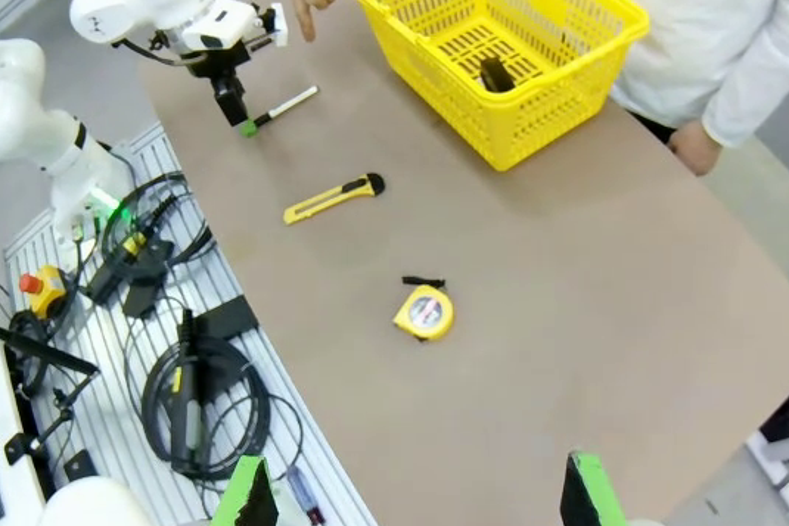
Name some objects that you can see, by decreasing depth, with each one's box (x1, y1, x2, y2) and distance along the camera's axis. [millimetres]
black object: [122, 240, 174, 318], 863 mm
black object: [7, 309, 49, 399], 848 mm
black object: [196, 295, 260, 340], 829 mm
red emergency stop button: [19, 274, 43, 295], 824 mm
black object: [140, 333, 271, 480], 800 mm
black object: [63, 449, 99, 482], 771 mm
black object: [170, 309, 208, 473], 743 mm
black object: [4, 374, 96, 466], 738 mm
yellow utility knife: [283, 172, 385, 225], 706 mm
black object: [479, 56, 516, 93], 704 mm
yellow tape measure: [394, 277, 454, 340], 617 mm

